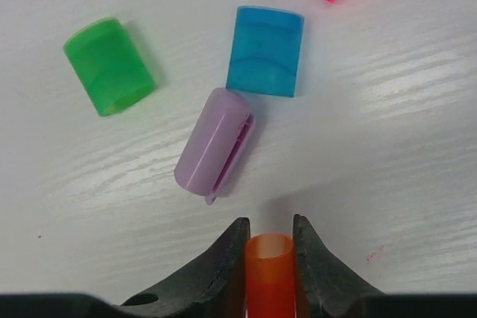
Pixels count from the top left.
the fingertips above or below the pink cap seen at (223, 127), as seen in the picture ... below
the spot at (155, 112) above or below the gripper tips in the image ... above
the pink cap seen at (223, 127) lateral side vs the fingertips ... left
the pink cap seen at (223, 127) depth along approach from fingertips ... 24 mm
